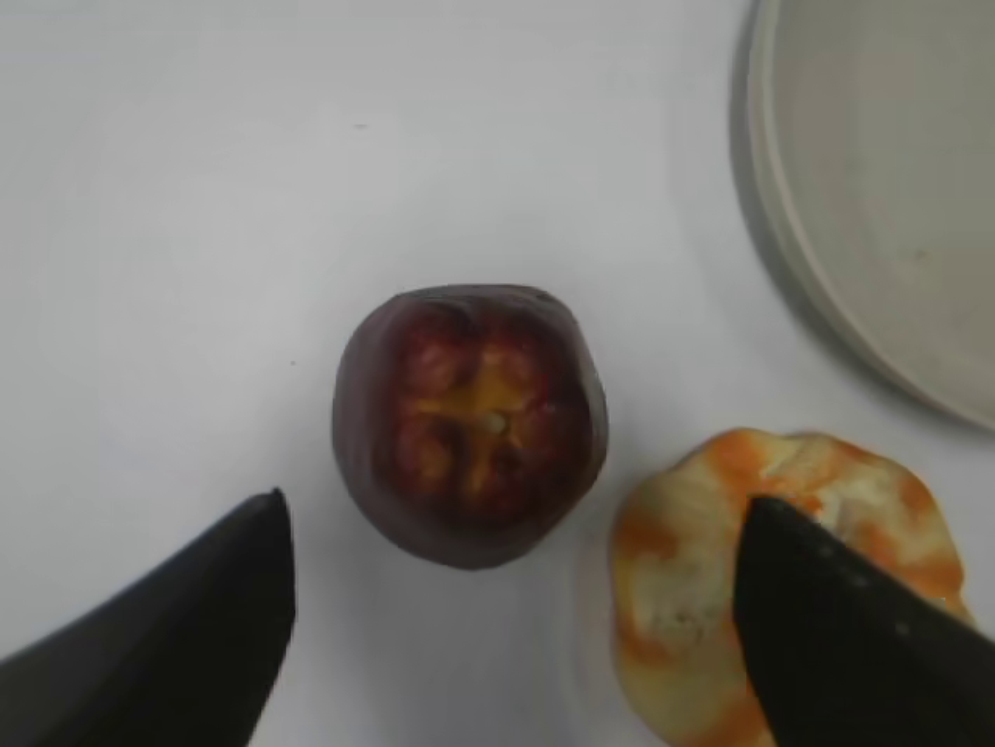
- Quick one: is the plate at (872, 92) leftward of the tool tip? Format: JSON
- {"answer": false}
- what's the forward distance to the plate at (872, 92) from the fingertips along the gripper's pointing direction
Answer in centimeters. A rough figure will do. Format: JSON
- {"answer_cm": 19}
